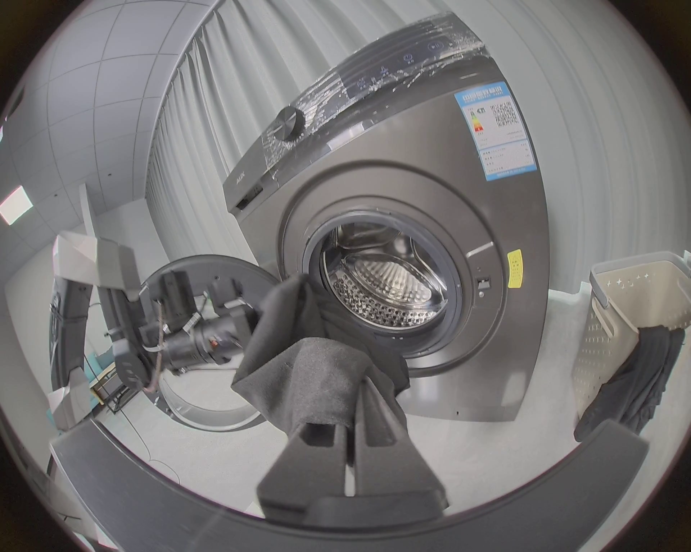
Question: In this picture, how far from the camera is point [442, 233]?
Answer: 0.239m

Question: In this picture, how far from the camera is point [435, 186]?
Answer: 0.210m

Question: is point [406, 297] more distant from the lens than point [235, 206]
Reply YES or NO.
Answer: YES

Question: Tell which is farther away: point [184, 250] or point [237, 146].
Answer: point [184, 250]

Question: Quick check: how far is point [247, 126] from point [235, 206]?
Answer: 0.865m

Question: What depth would a depth sensor at the camera report for point [247, 126]?
Answer: 0.820m

